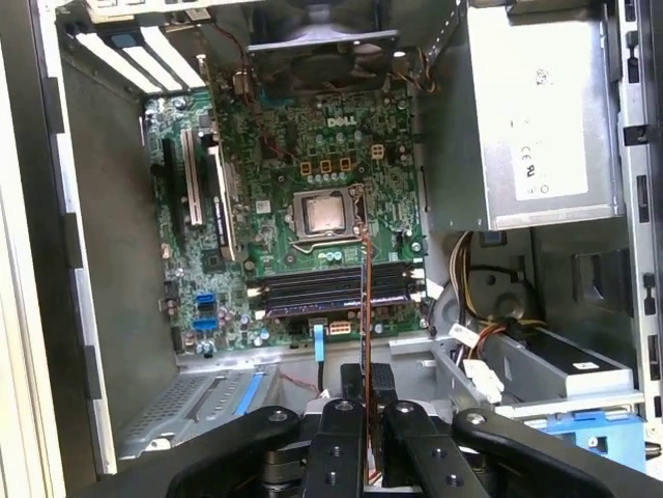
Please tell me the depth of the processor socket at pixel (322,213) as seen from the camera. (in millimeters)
Approximately 378 mm.
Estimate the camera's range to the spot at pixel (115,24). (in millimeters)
Approximately 242 mm.
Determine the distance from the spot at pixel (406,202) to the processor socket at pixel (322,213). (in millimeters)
Approximately 79 mm.
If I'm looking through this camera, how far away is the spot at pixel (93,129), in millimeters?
Approximately 299 mm.
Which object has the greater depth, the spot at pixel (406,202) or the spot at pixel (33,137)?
The spot at pixel (406,202).
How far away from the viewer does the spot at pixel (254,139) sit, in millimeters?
Approximately 380 mm.
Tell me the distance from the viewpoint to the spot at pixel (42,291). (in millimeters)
Approximately 227 mm.
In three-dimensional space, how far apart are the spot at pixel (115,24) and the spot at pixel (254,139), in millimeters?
Approximately 152 mm.
